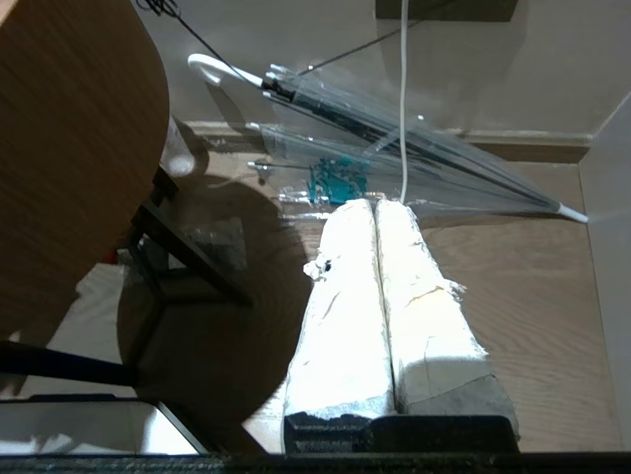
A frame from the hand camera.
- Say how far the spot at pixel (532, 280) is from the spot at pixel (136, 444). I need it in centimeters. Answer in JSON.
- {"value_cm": 64.6}
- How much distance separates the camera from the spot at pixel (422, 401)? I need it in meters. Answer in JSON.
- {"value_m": 0.070}
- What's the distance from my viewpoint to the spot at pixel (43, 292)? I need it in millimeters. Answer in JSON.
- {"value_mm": 294}
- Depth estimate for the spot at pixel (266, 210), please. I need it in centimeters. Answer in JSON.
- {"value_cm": 81.0}
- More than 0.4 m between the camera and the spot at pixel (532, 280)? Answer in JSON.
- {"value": true}
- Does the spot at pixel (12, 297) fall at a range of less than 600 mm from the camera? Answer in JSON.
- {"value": true}
